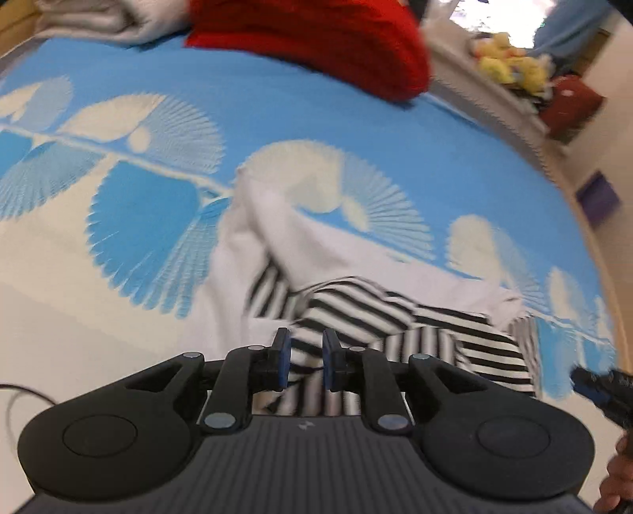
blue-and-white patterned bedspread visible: 1
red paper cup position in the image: red paper cup not found
